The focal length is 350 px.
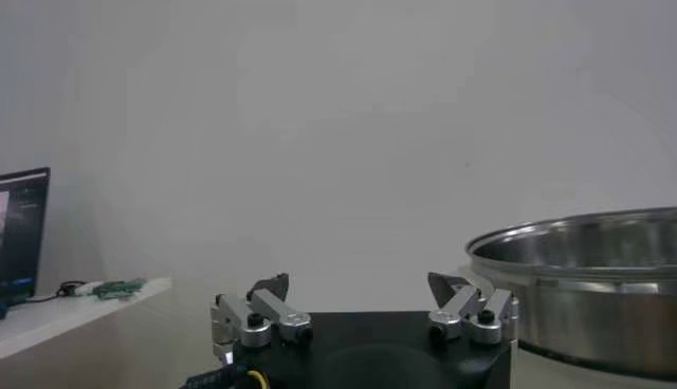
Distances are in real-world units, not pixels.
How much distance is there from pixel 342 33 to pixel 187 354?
0.737 m

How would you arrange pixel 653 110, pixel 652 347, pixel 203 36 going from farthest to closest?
1. pixel 203 36
2. pixel 653 110
3. pixel 652 347

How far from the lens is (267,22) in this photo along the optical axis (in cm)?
70.0

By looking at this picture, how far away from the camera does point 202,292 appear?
0.727m

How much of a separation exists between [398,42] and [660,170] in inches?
20.63

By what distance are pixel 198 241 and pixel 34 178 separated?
33.2cm

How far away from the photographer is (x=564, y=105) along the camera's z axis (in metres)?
0.629

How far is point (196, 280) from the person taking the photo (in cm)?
72.8

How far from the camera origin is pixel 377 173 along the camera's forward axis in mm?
676

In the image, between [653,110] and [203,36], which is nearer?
[653,110]

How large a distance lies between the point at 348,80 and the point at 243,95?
8.51 inches

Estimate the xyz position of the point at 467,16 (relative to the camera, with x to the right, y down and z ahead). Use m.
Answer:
(0.236, -0.341, 0.649)

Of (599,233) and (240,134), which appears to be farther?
(240,134)

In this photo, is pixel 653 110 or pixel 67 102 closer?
pixel 653 110

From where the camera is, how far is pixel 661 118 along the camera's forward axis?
1.994 ft

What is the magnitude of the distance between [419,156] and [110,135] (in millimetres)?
660

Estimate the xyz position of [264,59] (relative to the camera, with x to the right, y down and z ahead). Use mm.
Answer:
(-156, -280, 702)

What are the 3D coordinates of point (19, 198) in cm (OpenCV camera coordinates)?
(-62.2, 0.1, 66.4)

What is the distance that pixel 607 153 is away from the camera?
2.038ft

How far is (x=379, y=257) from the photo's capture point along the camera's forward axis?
678 millimetres

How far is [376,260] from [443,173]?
0.211 meters

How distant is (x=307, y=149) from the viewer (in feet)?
2.274

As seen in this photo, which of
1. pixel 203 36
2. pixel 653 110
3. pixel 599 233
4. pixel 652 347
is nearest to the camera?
pixel 652 347
